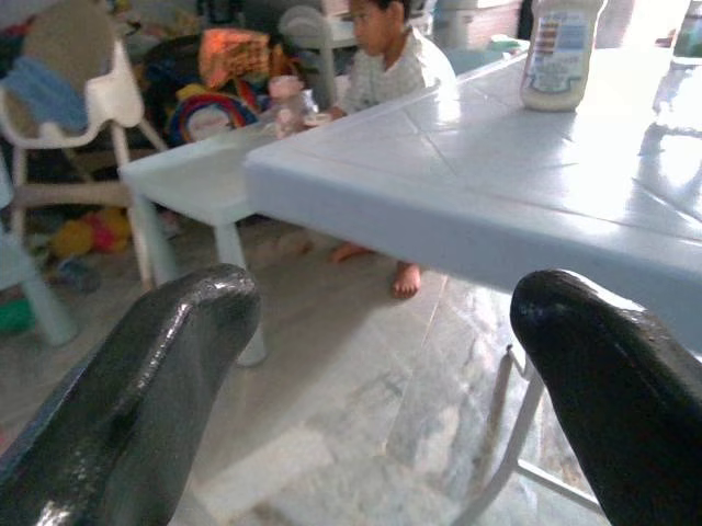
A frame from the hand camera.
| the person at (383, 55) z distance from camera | 133 centimetres. |
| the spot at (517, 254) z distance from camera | 24 centimetres. |
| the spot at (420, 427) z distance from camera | 100 centimetres. |
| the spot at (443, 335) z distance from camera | 124 centimetres. |
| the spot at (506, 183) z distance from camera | 28 centimetres. |
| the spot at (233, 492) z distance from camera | 90 centimetres. |
